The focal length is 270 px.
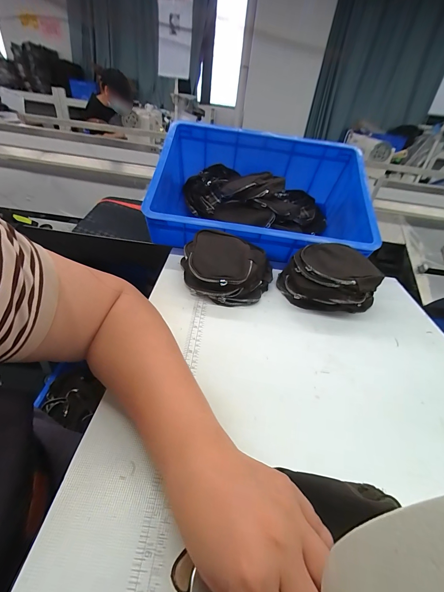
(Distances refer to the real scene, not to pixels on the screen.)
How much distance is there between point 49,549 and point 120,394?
0.12 metres

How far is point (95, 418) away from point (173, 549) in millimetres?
140

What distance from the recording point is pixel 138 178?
0.91m

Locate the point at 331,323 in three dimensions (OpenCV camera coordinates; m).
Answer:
(0.191, 0.047, 0.463)

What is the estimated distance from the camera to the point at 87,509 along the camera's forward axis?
0.22 metres

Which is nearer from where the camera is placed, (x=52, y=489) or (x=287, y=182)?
(x=52, y=489)

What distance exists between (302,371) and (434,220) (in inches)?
38.89

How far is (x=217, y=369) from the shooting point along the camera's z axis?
0.36 meters

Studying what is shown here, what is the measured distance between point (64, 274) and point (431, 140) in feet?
7.05

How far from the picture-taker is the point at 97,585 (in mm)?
190

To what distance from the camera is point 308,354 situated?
388 mm

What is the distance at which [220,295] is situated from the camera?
45.7cm

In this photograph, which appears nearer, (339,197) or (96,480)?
(96,480)

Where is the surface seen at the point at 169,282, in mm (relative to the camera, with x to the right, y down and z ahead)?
(-100, -26, 507)

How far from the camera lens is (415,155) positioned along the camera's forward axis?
1.75 metres

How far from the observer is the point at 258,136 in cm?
72.4

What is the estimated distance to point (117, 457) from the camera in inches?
10.08

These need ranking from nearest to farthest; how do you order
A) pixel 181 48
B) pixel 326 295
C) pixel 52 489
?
pixel 52 489
pixel 326 295
pixel 181 48

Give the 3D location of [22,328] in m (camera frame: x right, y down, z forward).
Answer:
(-0.172, 0.028, 0.230)

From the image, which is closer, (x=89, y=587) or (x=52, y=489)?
(x=89, y=587)

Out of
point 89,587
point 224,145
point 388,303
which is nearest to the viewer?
point 89,587

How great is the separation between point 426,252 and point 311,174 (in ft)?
1.45

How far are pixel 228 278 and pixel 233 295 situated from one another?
35 millimetres
